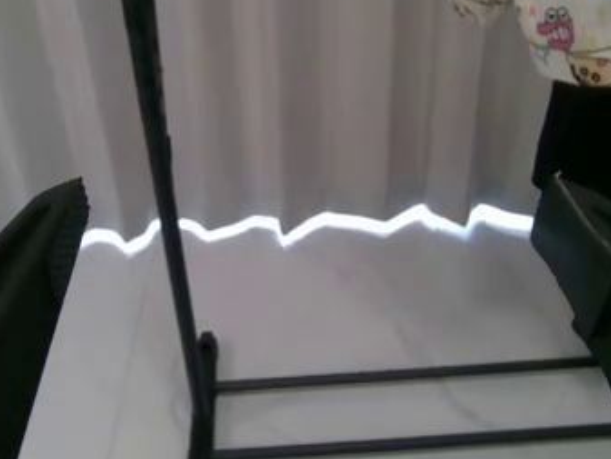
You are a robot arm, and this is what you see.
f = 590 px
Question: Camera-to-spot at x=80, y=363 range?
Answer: 1.01 m.

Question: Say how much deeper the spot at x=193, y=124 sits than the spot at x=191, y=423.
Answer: 0.33 m.

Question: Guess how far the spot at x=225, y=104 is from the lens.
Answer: 1.21 m.

